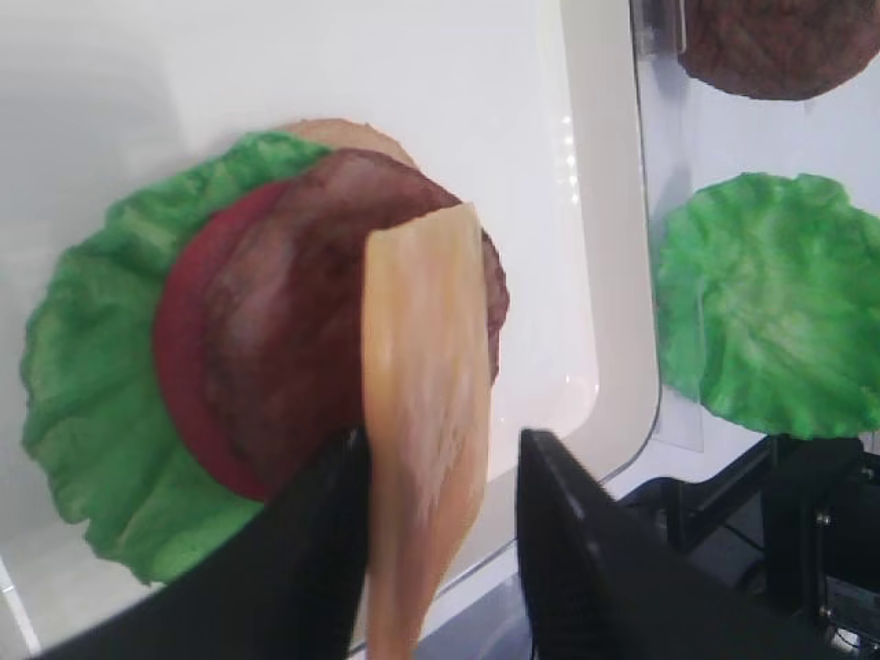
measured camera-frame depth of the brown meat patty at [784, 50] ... 25.3 centimeters
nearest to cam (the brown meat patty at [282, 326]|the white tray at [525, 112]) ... The brown meat patty
